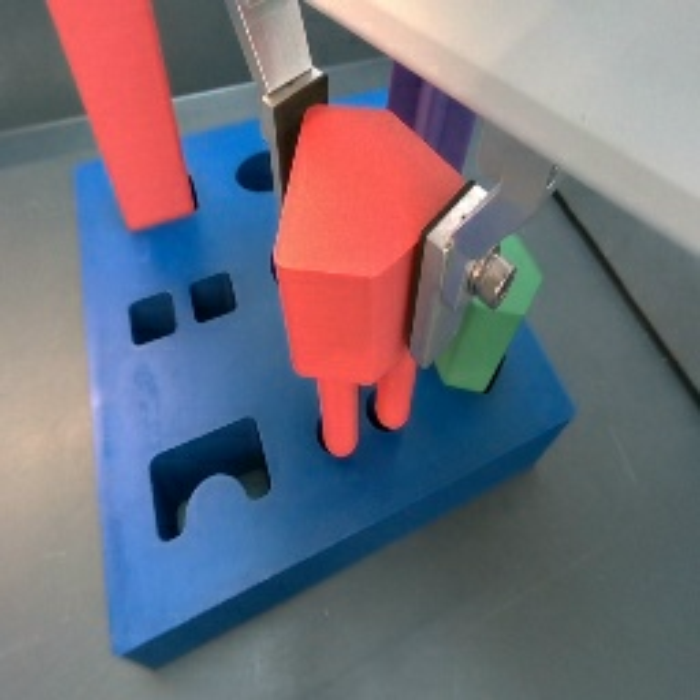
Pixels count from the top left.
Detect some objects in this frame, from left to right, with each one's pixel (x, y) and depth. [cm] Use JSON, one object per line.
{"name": "red rectangular block", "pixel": [113, 50], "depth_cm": 19.4}
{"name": "blue board with holes", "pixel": [220, 499], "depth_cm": 19.0}
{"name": "green block", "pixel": [474, 356], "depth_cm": 20.4}

